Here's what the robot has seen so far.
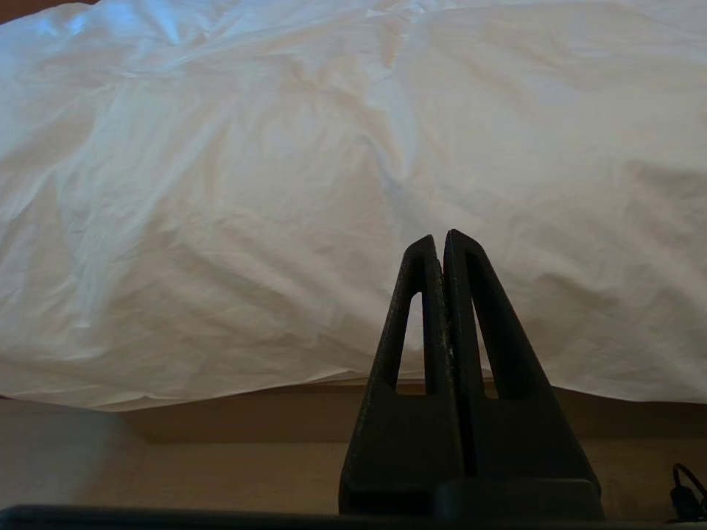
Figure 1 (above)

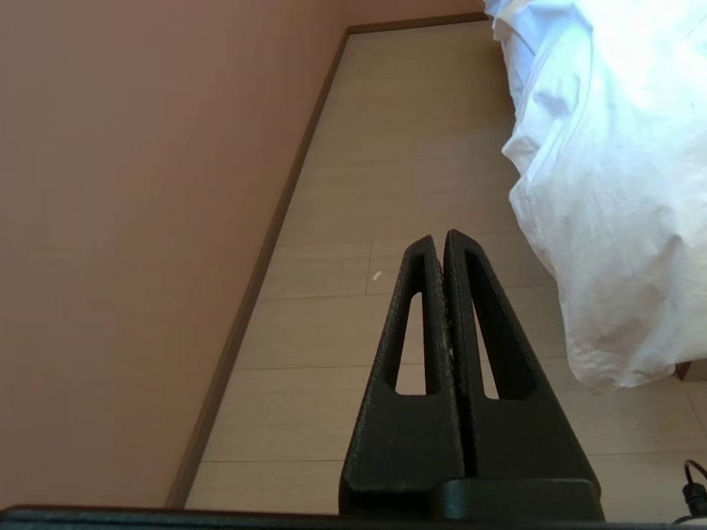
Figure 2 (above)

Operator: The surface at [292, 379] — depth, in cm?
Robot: 97.3
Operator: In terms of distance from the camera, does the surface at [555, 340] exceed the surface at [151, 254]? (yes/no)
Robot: Yes.
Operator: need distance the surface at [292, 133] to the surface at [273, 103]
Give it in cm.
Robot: 15.4
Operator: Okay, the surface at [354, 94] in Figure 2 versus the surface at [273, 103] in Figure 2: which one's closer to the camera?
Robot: surface at [273, 103] in Figure 2
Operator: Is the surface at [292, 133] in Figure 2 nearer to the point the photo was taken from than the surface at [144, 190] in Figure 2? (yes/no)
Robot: No.
